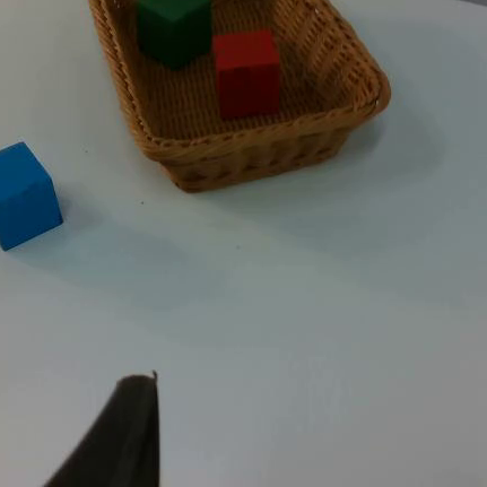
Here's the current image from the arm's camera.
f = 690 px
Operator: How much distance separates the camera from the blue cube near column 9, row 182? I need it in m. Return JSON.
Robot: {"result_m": 0.486}
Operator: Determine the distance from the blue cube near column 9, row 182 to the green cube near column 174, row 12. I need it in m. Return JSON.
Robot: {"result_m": 0.219}
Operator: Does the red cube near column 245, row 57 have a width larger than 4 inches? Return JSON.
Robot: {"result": false}
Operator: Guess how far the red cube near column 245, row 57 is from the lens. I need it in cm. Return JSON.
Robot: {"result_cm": 54.4}
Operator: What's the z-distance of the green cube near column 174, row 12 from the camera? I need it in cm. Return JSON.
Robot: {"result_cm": 59.2}
